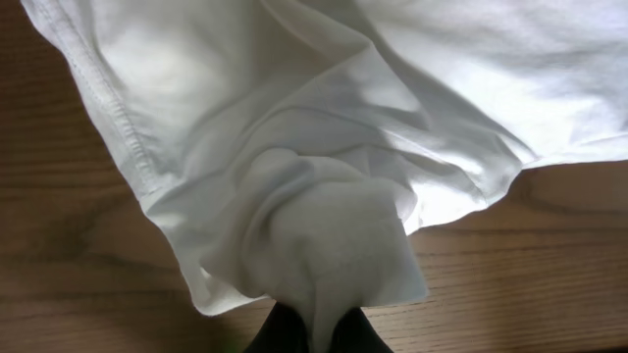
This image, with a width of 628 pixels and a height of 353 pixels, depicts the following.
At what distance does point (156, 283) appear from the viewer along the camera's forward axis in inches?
8.70

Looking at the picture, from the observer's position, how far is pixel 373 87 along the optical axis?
178 millimetres

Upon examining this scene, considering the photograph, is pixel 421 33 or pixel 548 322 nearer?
pixel 421 33

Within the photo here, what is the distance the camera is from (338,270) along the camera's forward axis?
0.090 m

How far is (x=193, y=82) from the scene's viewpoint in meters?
0.173

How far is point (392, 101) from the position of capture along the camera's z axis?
0.181 m

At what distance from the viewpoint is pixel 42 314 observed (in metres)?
0.226

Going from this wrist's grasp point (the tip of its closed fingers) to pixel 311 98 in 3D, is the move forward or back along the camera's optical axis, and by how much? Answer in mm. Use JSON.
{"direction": "forward", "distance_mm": 83}

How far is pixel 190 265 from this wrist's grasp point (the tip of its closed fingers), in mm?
135

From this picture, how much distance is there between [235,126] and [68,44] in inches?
3.66

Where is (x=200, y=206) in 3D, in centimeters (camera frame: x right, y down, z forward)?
(-7.0, 1.8, 19.1)

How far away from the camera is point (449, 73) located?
17.8 cm

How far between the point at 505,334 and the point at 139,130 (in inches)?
11.73

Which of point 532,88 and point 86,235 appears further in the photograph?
point 86,235

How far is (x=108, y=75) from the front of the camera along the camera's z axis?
0.167 metres

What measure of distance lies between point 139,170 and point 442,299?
0.223 meters

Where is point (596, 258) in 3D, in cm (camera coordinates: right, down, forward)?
(20.1, 5.8, 22.6)

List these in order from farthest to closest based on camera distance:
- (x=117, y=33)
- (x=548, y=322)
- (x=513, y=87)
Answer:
(x=548, y=322), (x=513, y=87), (x=117, y=33)

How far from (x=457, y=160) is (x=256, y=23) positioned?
14.0 centimetres

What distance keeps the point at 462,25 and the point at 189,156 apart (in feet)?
0.552

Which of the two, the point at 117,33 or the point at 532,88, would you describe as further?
the point at 532,88

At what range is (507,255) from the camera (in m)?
0.223

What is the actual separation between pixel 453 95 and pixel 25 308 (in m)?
0.321

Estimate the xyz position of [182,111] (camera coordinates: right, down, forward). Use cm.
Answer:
(-7.6, -3.7, 17.9)

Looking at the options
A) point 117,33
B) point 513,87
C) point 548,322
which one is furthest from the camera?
point 548,322

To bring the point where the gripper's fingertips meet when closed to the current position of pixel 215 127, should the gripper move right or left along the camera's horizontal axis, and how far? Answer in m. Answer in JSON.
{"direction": "left", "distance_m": 0.057}

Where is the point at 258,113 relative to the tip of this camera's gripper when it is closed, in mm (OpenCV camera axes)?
(-32, -70, 88)
